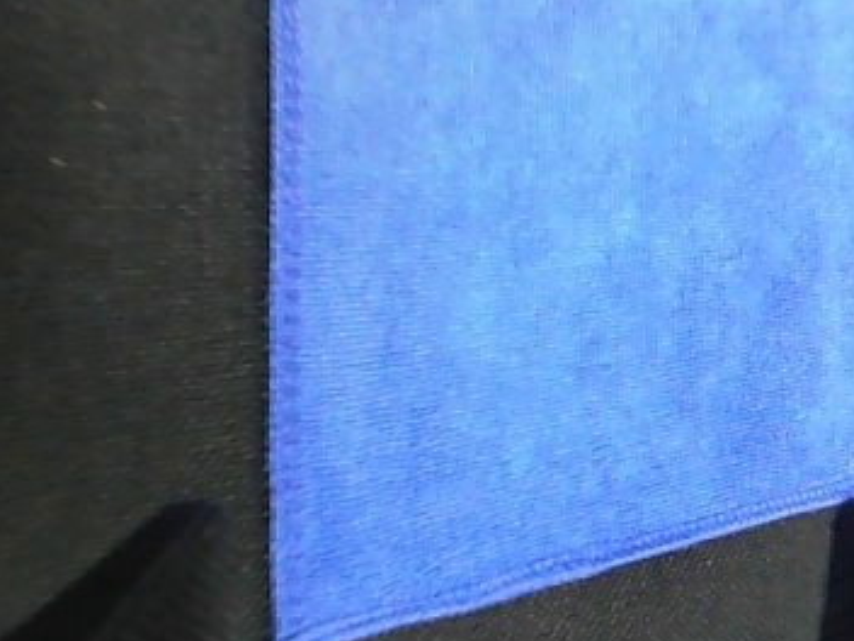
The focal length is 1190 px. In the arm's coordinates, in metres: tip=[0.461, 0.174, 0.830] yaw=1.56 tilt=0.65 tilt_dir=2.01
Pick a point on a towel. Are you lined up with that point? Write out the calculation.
Towel: at (729, 156)
Where the gripper would land if lowered straight down: (182, 407)
Error right in the picture ~ 0.130 m
Error up in the picture ~ 0.043 m
Picture right, in the arm's axes = (cos(yaw), sin(yaw)) = (cos(1.56), sin(1.56)) = (0.011, 1.000)
Picture up, in the arm's axes = (-sin(yaw), cos(yaw)) = (-1.000, 0.011)
Move = error right * picture right + error up * picture up = 0.130 * (0.011, 1.000) + 0.043 * (-1.000, 0.011) = (-0.042, 0.130) m
New position = tip + move = (0.461, 0.174) + (-0.042, 0.130) = (0.419, 0.304) m
Length of the move = sqrt((-0.042)**2 + 0.130**2) = 0.137 m
Lined up (within 0.02 m)? 0.137 >= 0.02, so no
